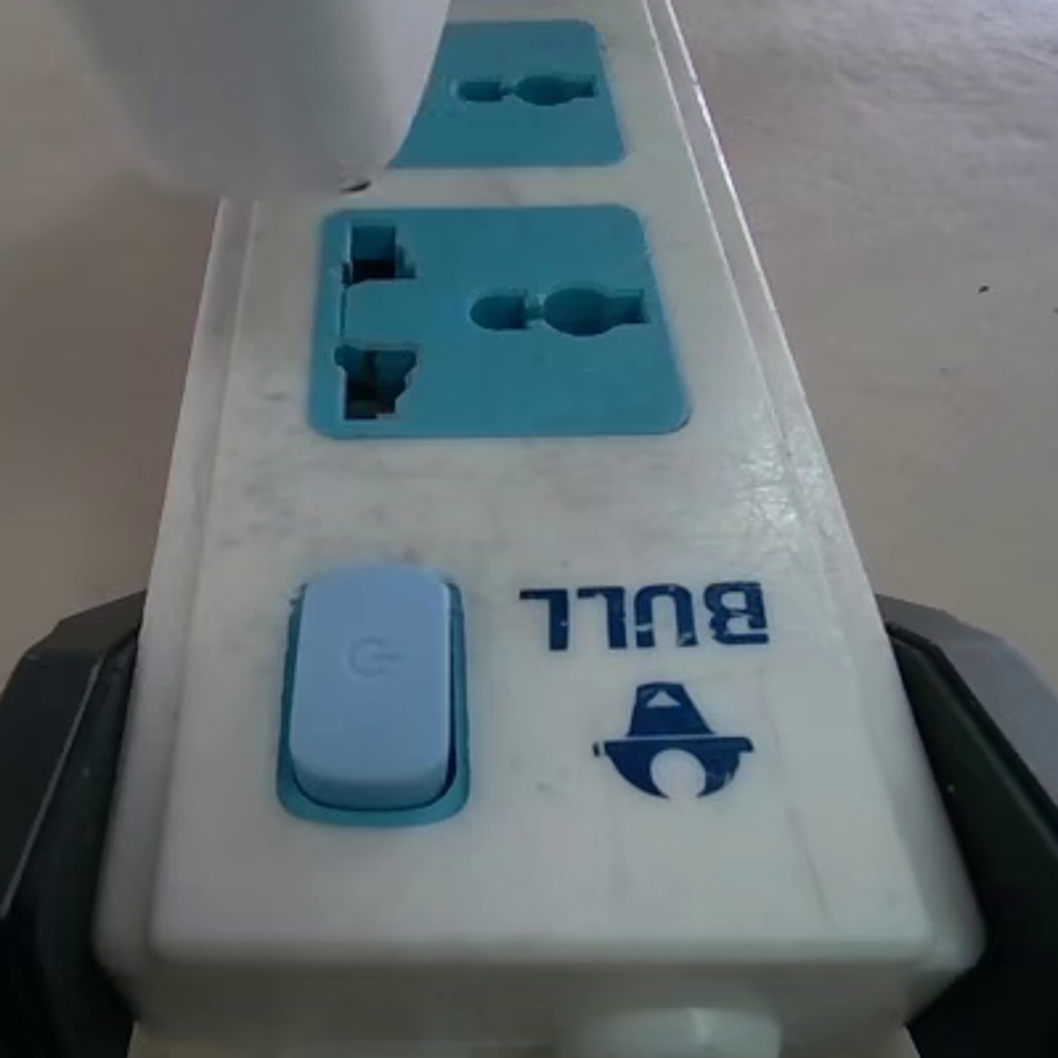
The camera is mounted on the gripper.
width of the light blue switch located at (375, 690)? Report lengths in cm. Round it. 1 cm.
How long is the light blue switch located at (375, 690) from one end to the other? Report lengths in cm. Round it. 2 cm.
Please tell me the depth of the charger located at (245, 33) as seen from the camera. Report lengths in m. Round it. 0.07 m.
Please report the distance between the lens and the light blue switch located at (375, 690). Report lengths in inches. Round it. 3 in.
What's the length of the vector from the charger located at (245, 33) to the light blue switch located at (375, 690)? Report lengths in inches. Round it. 2 in.
